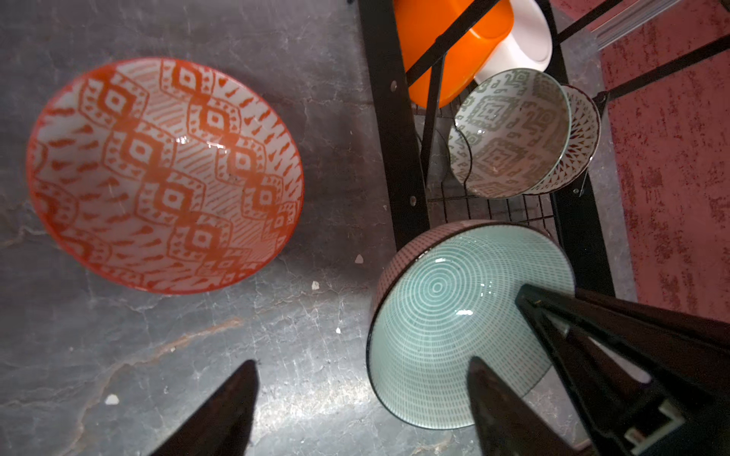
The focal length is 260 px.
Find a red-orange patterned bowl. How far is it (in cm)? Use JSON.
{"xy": [165, 174], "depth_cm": 16.5}
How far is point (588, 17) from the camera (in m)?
0.311
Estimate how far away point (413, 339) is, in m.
0.164
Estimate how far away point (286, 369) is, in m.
0.208
